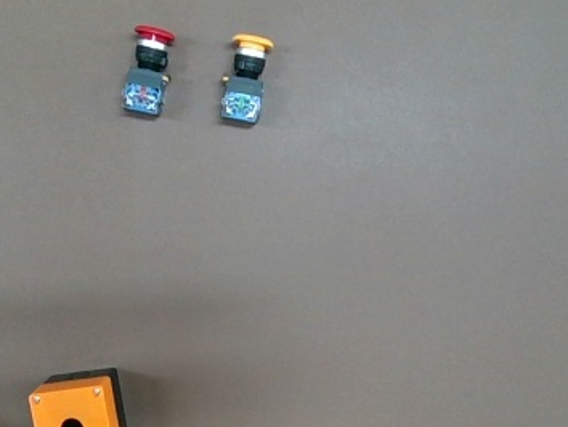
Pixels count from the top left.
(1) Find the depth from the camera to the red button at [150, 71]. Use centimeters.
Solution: About 58.5cm.
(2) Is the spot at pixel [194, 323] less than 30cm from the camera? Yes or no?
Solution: No.
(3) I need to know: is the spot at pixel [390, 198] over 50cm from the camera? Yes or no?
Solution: Yes.
